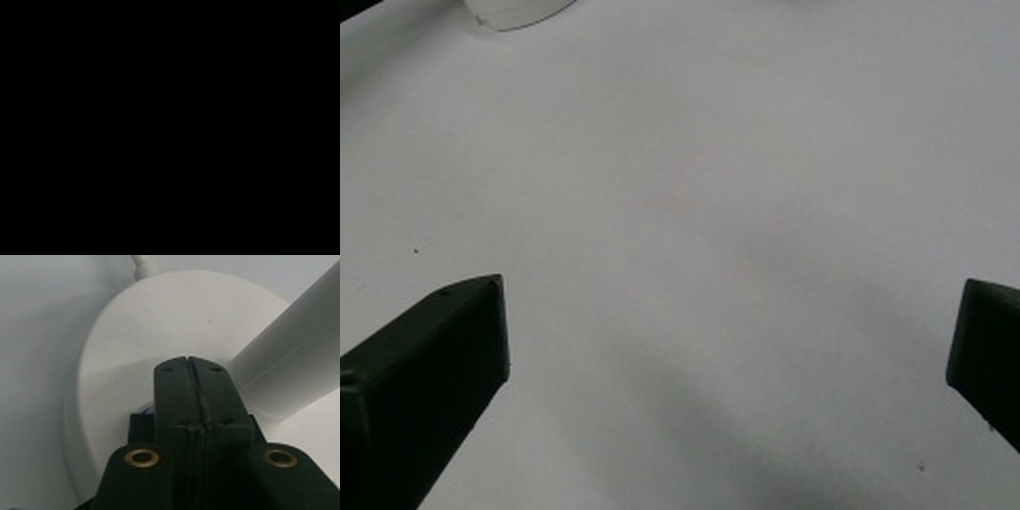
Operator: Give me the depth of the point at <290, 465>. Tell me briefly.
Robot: About 0.070 meters.
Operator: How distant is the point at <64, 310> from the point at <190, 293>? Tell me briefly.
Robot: 0.049 meters or so.
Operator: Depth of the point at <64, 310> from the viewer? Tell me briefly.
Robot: Estimated at 0.152 meters.
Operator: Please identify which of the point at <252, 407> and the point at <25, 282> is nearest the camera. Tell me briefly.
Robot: That's the point at <252, 407>.
